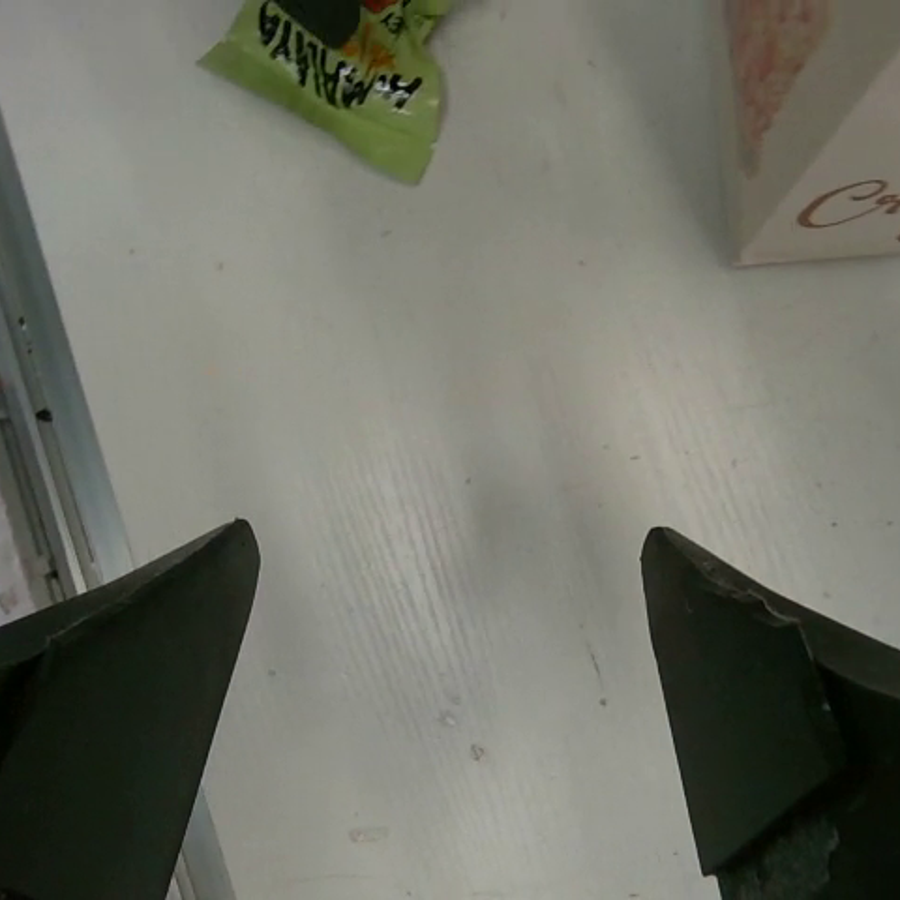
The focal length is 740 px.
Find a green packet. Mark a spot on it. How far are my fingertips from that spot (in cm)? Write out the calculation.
Where the fingertips would meet: pixel (447, 543), depth ≈ 14.9 cm
Green packet: pixel (372, 92), depth ≈ 25.8 cm
Ahead = object depth - fingertip depth = 25.8 - 14.9 = 10.9 cm
Right of the fingertips ≈ -3.1 cm
Down from the fingertips ≈ -14.7 cm
Distance = √(ahead² + right² + down²) = √(10.9² + (-3.1)² + (-14.7)²) = 18.6 cm
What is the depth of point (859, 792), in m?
0.066
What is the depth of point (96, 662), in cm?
8.8
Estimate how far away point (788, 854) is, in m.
0.081
